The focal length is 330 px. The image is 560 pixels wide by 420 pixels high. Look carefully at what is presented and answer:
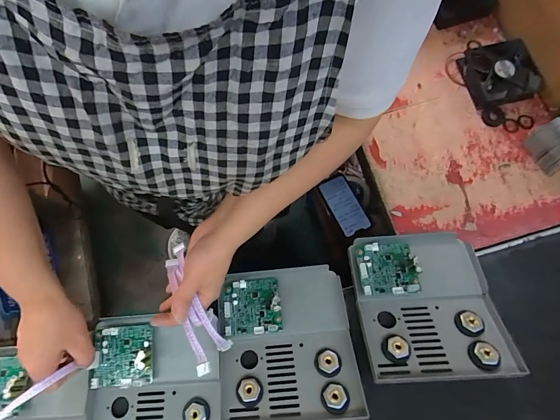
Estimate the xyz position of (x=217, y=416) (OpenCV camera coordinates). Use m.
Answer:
(-0.071, 0.232, 0.362)

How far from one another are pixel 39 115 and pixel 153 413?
13.58 inches

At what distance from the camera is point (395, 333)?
398 millimetres

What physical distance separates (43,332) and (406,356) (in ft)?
1.258

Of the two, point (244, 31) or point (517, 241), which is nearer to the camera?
point (244, 31)

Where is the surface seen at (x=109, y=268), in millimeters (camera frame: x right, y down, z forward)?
(-626, 215, 1143)

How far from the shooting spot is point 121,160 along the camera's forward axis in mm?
237

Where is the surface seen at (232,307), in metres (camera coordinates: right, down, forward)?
(-0.061, 0.122, 0.407)

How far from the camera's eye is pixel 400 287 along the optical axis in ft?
1.357

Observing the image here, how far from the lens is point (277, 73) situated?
199 millimetres

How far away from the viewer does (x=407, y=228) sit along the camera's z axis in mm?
482

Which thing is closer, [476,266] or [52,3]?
[52,3]

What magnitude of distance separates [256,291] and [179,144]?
0.772 feet

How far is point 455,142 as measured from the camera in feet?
1.688

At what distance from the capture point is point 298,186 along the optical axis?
357 mm

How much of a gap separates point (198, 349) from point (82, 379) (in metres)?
0.165

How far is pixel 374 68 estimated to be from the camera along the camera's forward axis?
0.292 metres

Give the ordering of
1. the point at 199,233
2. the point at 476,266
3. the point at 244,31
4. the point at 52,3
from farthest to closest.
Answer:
the point at 476,266, the point at 199,233, the point at 244,31, the point at 52,3

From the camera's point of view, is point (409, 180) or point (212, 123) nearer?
point (212, 123)

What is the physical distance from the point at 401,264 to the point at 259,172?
256mm

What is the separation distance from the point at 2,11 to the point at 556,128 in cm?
62.9

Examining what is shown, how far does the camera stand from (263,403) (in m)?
0.364

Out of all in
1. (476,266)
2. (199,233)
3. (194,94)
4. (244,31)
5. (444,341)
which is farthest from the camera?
(476,266)
